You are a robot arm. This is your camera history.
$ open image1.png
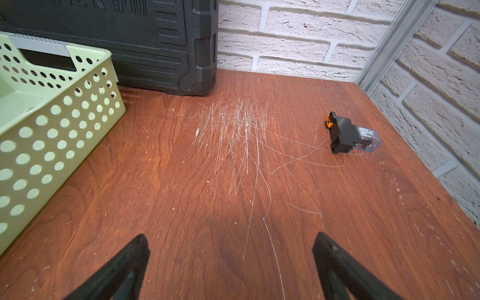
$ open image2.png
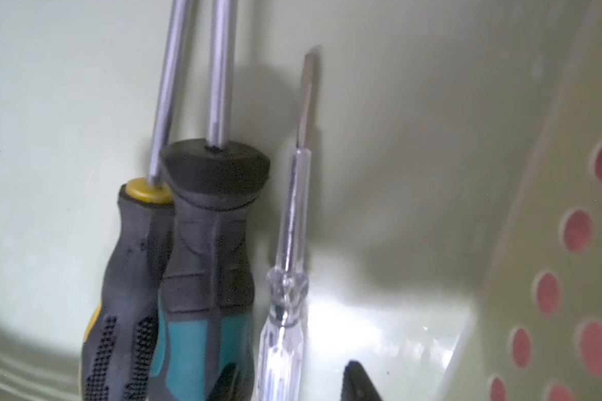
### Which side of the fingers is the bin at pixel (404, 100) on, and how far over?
Around 3.0 cm right.

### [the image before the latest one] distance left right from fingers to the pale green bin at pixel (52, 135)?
Maybe 17.2 cm left.

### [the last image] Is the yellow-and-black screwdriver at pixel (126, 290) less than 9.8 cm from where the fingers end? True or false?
true

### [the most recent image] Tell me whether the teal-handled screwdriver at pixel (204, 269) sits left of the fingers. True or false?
true

